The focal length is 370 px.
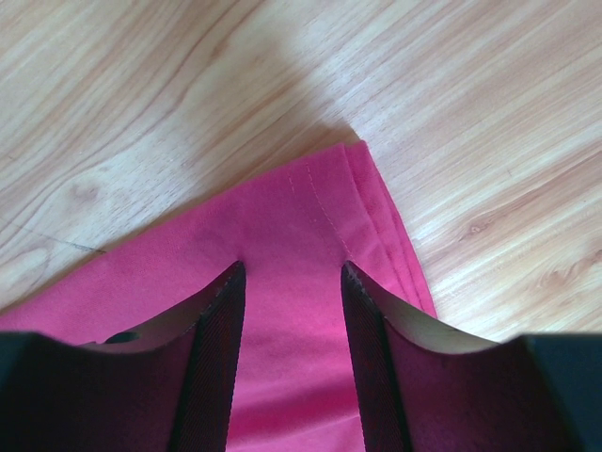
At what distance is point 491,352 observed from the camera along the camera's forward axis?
0.132ft

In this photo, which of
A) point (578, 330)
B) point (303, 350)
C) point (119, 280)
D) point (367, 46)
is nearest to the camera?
point (367, 46)

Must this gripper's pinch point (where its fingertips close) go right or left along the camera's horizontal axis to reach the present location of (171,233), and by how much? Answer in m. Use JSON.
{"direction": "left", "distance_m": 0.047}

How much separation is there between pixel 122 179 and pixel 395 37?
0.11 meters

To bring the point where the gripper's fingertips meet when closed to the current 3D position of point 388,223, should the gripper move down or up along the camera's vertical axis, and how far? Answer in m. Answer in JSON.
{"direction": "up", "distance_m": 0.021}

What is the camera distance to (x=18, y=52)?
0.359 feet

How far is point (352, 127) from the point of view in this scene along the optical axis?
132mm

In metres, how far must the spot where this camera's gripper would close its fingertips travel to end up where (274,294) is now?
0.02

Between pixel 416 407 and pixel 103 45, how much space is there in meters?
0.13

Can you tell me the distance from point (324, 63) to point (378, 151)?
38 mm

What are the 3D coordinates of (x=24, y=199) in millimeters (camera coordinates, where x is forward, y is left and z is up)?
(130, 99, 9)

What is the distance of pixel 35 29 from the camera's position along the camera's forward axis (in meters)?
0.11

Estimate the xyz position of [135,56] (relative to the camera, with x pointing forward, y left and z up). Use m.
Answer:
(0.113, 0.051, 0.053)

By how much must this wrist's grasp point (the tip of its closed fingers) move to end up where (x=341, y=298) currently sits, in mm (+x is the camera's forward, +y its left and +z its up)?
(14, -21, -13)

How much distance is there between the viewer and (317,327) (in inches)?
6.76

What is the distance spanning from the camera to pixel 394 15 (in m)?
0.12

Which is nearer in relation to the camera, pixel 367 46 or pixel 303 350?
pixel 367 46

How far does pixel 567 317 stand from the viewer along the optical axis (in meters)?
0.19

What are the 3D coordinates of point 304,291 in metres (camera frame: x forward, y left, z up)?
(0.159, -0.003, -0.029)

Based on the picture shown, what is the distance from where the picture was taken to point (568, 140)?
14.5 cm

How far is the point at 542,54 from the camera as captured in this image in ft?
0.42

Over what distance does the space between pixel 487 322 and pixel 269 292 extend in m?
0.12

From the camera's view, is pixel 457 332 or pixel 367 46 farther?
pixel 367 46

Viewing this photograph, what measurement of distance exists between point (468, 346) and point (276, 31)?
0.341 ft

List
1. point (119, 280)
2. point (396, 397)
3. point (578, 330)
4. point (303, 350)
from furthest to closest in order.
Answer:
point (578, 330) → point (303, 350) → point (119, 280) → point (396, 397)

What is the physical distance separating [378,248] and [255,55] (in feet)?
0.28

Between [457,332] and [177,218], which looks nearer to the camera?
[457,332]
